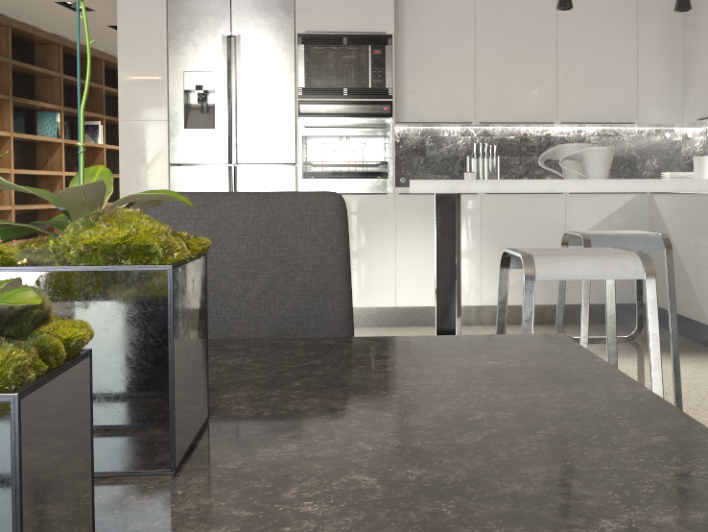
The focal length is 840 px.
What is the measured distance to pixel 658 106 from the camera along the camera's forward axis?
615cm

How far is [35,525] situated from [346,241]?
3.52 ft

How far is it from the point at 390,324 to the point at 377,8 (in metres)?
2.23

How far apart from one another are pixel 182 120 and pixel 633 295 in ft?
11.3

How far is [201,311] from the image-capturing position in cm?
73

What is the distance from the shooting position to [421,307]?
6.05 m

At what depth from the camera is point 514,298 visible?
6007 millimetres

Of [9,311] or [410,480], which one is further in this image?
[410,480]

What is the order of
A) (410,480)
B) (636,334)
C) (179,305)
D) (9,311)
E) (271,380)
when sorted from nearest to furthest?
1. (9,311)
2. (410,480)
3. (179,305)
4. (271,380)
5. (636,334)

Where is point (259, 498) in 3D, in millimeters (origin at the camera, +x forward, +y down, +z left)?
(572, 153, 62)

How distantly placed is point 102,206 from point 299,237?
804mm

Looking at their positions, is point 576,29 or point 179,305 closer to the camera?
point 179,305

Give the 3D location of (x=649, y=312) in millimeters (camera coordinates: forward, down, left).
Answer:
(2136, 120, -761)

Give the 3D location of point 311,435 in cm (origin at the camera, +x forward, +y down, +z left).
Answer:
(71, 14, 3)

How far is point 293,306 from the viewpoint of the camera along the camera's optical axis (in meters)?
1.43

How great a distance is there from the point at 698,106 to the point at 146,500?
6.04 m

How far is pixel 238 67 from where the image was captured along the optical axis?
585cm

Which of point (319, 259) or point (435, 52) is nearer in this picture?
point (319, 259)

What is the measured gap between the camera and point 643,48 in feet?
20.1

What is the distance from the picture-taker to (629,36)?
20.0 ft

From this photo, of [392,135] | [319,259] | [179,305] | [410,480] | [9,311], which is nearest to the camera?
[9,311]

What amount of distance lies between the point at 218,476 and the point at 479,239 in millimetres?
5453

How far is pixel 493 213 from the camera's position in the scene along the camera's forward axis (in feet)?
19.5
